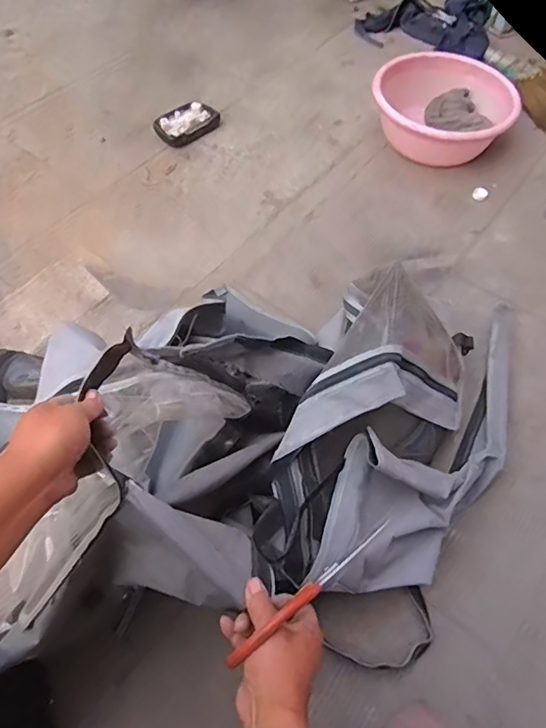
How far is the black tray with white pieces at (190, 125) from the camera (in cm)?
132.4
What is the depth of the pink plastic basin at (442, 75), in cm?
131.0
